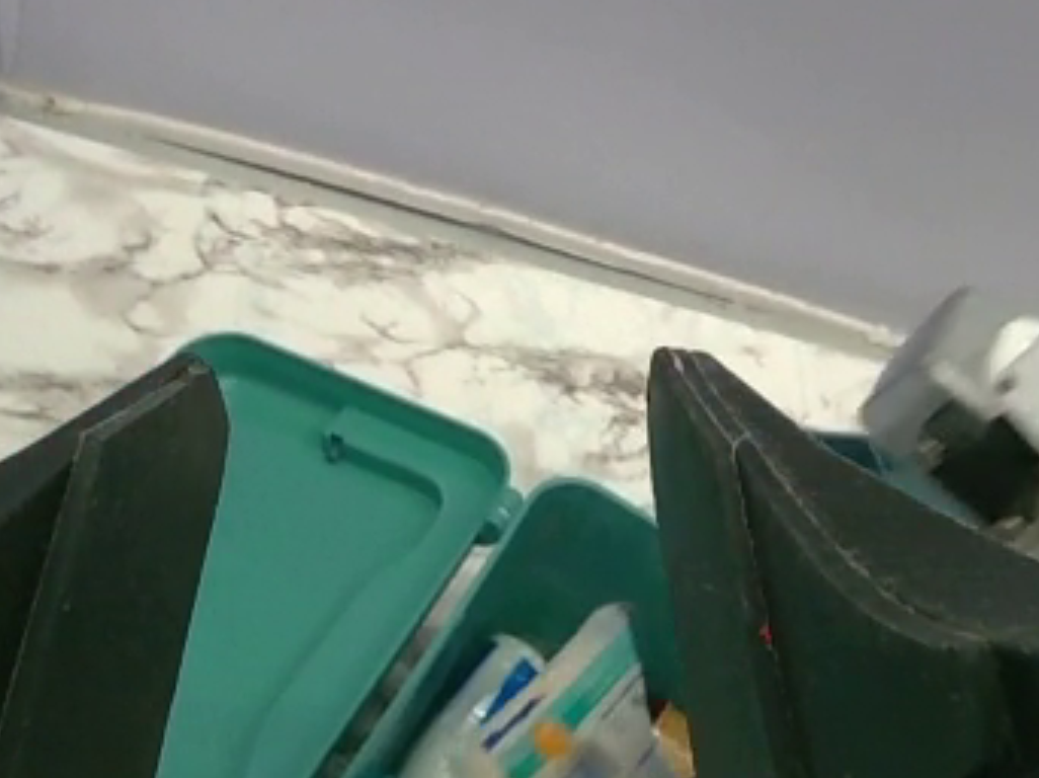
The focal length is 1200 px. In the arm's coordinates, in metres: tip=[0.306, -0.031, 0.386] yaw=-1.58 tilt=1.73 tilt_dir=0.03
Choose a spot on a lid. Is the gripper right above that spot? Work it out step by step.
Lid: at (314, 578)
Spot straight below the gripper: below the image
Gap right in the image: about 0.011 m
Gap up in the image: about 0.150 m
Image right, in the arm's axes = (cos(yaw), sin(yaw)) = (cos(-1.58), sin(-1.58)) = (-0.009, -1.000)
Image up, in the arm's axes = (-sin(yaw), cos(yaw)) = (1.000, -0.009)
Move = gap right * image right + gap up * image up = 0.011 * (-0.009, -1.000) + 0.150 * (1.000, -0.009) = (0.150, -0.012) m
Target = tip + move = (0.306, -0.031) + (0.150, -0.012) = (0.456, -0.043) m
Distance to move = sqrt(0.150^2 + (-0.012)^2) = 0.150 m
Lined up (within 0.02 m)? 0.150 >= 0.02, so no
